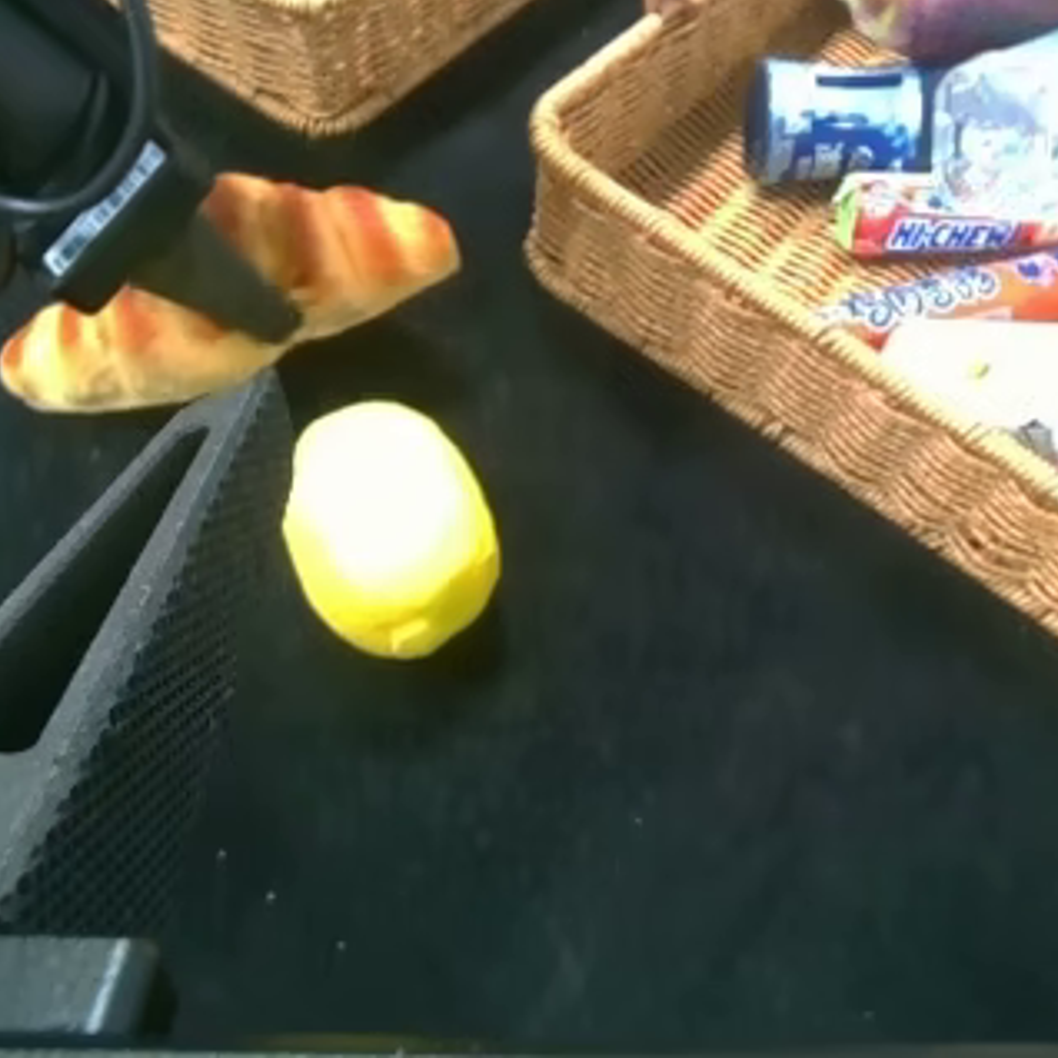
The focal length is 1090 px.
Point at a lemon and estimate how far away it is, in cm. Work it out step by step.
Position in the image: (390, 537)
Endpoints: (329, 414), (444, 644)
Size in pixels = √((444 - 329)² + (644 - 414)²) = 257 px
True size ≈ 7.8 cm
Distance = focal length · true size / size in pixels = 1090 · 7.8 / 257 = 33.1 cm
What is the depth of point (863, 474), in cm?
38.1
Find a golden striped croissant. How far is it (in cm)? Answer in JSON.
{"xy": [354, 247], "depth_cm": 35.4}
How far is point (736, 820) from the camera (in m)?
0.33
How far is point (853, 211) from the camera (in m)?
0.43
